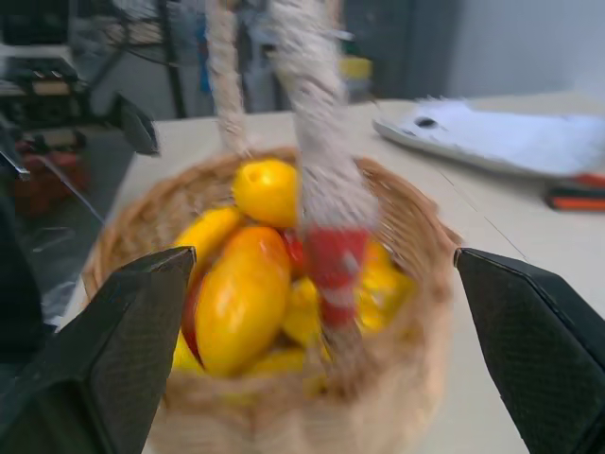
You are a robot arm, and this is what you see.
From where this photo was taken, how far away is point (x=318, y=290)?
11.1 centimetres.

Tell me the distance between the camera and point (x=375, y=130).
56.0 centimetres.

Point (x=380, y=261) is how far from the camera?
25.2 centimetres.

how far away is point (x=375, y=130) from point (x=47, y=80)
43.2 centimetres.

